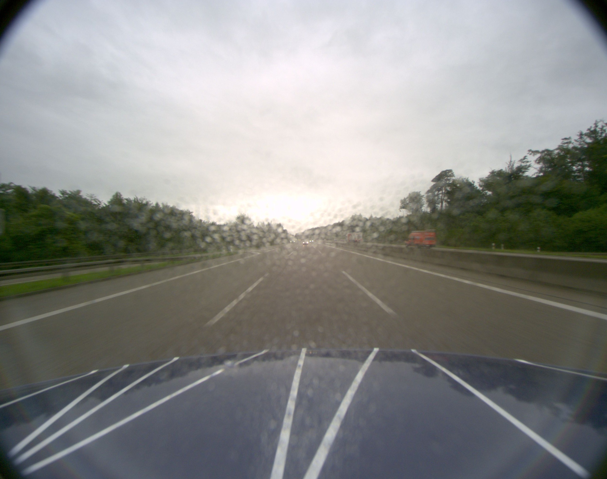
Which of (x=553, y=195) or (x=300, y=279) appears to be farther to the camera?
(x=553, y=195)

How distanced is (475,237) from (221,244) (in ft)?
178

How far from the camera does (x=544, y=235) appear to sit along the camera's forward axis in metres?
34.8

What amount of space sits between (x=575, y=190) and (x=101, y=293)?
72.4 m

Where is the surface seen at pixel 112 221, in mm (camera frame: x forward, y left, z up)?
(37566, 33845, 3577)

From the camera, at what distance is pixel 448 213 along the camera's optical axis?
72.8m

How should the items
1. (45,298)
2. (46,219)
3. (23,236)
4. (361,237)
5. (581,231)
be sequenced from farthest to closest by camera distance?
1. (361,237)
2. (581,231)
3. (46,219)
4. (23,236)
5. (45,298)

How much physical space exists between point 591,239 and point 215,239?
2358 inches

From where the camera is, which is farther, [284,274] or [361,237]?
[361,237]

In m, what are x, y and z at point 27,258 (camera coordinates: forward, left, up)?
(18.78, 24.39, -1.44)

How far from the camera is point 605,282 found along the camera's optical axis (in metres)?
5.38

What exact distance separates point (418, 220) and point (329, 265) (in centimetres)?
6861

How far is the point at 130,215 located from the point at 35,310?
4508 cm

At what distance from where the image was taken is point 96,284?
29.3ft

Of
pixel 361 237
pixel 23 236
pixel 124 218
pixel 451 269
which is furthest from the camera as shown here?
pixel 361 237

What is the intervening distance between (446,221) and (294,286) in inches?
2959

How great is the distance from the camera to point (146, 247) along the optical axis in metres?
43.7

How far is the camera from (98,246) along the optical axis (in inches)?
1376

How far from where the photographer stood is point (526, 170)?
65.4 metres

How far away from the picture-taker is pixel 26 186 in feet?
101

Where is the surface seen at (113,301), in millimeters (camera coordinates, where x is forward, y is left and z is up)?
(6319, 5675, -1758)

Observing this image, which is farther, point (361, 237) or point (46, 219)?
point (361, 237)

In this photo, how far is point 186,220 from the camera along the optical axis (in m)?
52.7
